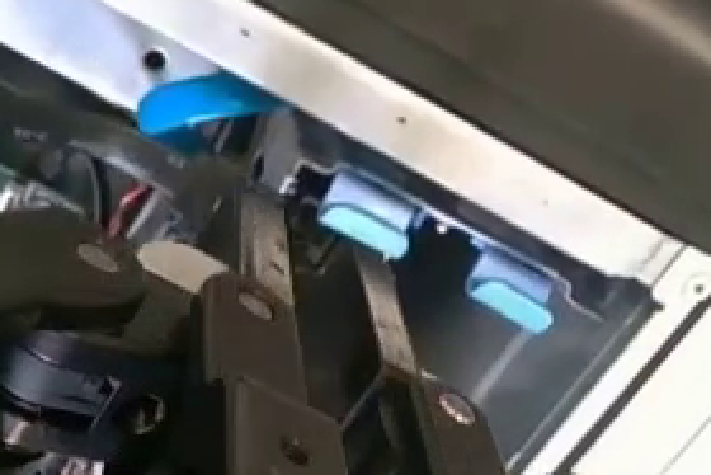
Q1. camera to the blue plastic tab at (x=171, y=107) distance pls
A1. I'd say 17.6cm.

